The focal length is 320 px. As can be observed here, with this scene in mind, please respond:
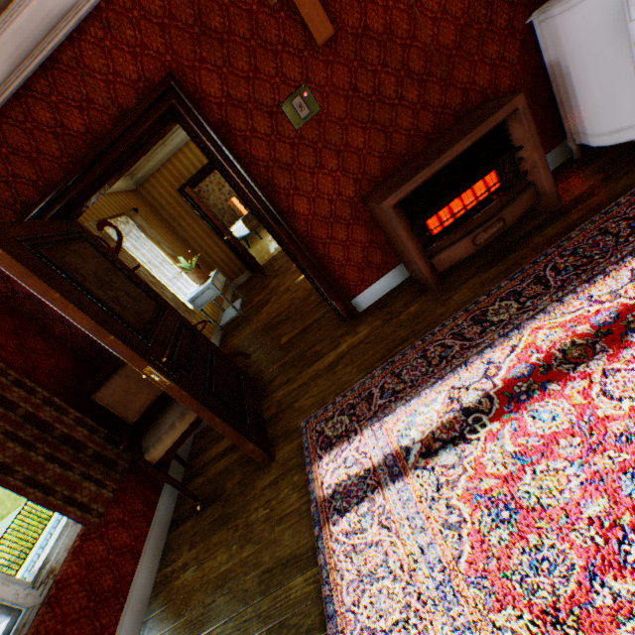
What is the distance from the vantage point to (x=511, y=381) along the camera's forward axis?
5.52ft

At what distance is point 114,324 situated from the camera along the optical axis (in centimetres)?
196

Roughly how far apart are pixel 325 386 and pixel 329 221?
1456 millimetres

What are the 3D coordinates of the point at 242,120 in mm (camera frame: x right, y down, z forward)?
(-576, -1513, 2439)

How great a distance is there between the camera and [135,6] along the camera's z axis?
209 cm

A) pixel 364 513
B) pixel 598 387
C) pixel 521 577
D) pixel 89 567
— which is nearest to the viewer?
pixel 521 577

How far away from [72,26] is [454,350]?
128 inches

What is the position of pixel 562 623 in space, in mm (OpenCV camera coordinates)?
(787, 985, 1021)

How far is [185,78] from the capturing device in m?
2.29

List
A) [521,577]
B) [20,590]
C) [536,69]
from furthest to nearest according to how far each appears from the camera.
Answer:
1. [536,69]
2. [20,590]
3. [521,577]

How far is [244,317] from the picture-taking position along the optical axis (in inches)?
223

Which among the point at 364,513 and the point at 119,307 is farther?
the point at 119,307

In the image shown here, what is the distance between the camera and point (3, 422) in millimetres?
2072

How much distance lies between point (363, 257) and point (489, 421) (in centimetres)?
185

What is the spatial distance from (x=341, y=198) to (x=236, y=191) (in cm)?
90

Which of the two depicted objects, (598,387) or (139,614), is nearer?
(598,387)

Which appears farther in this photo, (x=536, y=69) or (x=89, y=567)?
(x=536, y=69)

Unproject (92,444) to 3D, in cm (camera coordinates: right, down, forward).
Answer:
(-173, 98, 244)

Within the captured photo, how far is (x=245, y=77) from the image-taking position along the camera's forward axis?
7.66ft

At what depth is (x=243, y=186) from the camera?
8.50 feet

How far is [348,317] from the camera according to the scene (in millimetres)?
3232

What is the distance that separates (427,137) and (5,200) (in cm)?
338

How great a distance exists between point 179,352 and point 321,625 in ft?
6.05
